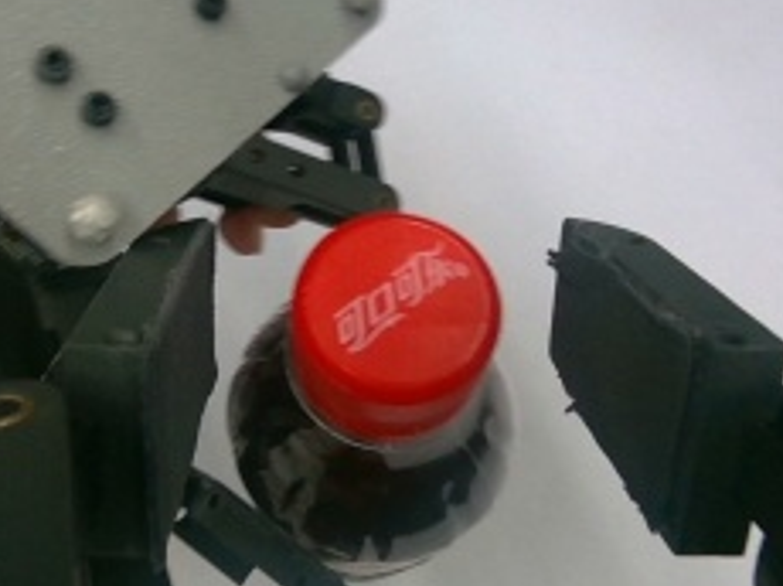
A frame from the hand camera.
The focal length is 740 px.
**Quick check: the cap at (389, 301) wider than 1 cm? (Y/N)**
Y

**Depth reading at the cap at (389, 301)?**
approx. 8.9 cm

